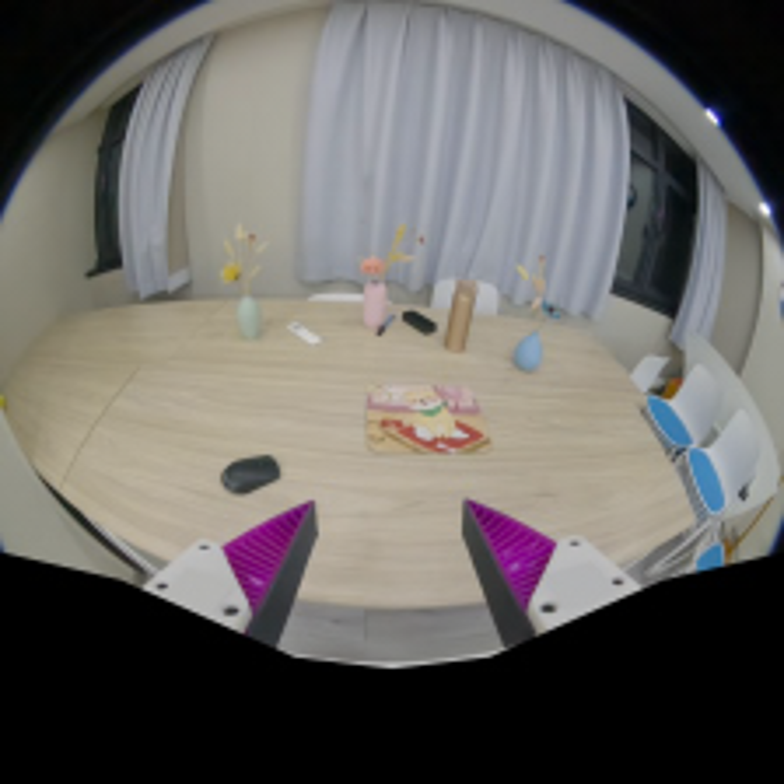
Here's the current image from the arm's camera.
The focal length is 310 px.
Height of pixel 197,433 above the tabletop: 0 millimeters
